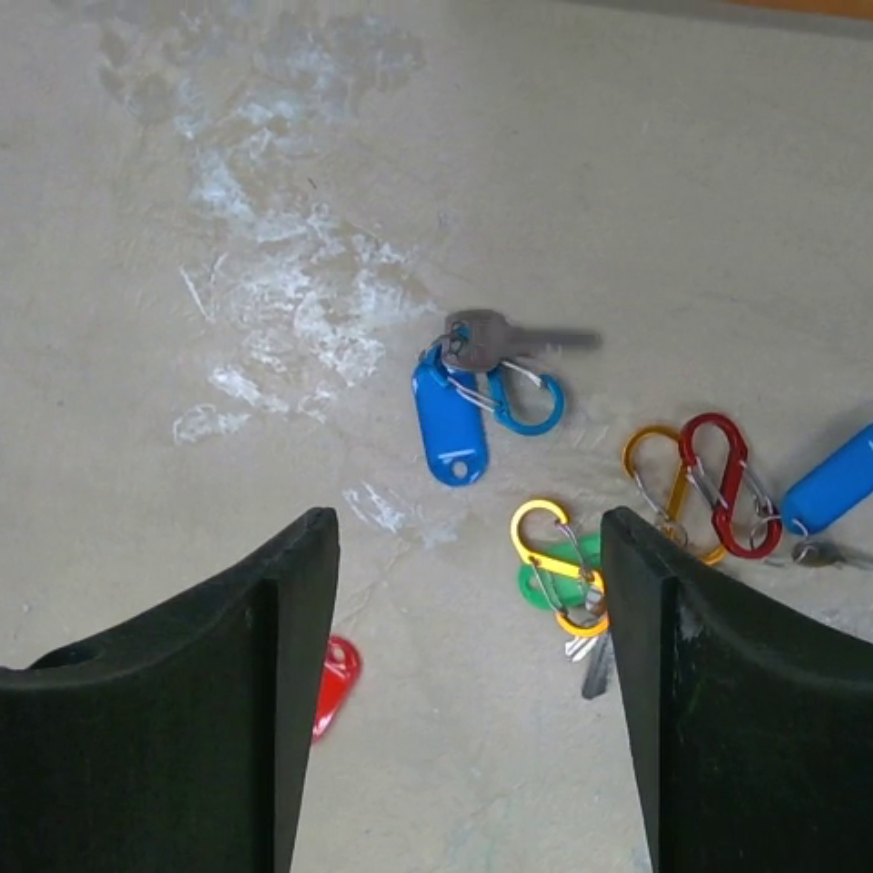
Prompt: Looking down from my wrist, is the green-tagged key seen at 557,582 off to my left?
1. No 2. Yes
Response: 1.

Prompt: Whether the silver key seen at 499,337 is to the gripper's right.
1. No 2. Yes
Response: 2.

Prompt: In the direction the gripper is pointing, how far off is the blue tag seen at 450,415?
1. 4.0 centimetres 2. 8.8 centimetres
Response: 2.

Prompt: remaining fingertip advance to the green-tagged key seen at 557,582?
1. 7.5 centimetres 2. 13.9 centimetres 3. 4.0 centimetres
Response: 3.

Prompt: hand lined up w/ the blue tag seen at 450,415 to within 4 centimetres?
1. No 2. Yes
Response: 1.

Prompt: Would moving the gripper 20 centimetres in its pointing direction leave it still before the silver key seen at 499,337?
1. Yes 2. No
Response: 2.

